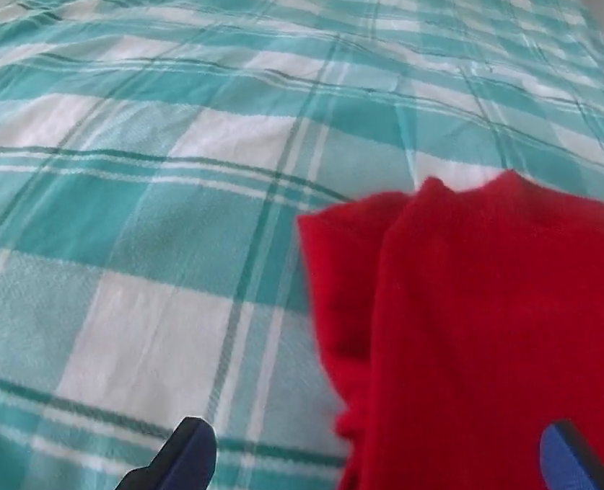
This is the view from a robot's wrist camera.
<question>How far apart are the folded sweater at <547, 370> and the bed at <92, 225> in real space, point to point, in inches? A rough figure will do. Say it as you would aloud.</question>
<answer>eleven inches</answer>
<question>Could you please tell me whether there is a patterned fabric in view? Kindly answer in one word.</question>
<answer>Yes</answer>
<question>Which is nearer to us in this shot, the bed at <92, 225> or the folded sweater at <547, 370>?</question>
<answer>the folded sweater</answer>
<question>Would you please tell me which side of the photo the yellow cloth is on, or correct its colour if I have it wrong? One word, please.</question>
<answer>Red</answer>
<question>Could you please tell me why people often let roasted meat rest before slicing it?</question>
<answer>Resting helps the meat keep more of its juices when it is cut.</answer>
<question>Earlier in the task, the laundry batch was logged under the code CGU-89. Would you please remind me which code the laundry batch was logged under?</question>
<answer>It was CGU-89.</answer>
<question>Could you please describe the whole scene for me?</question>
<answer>A piece of red fabric lies on a surface covered with a teal and white plaid cloth. The red fabric is at the lower right, and the dark tips of a gripper show along the bottom edge of the photo.</answer>
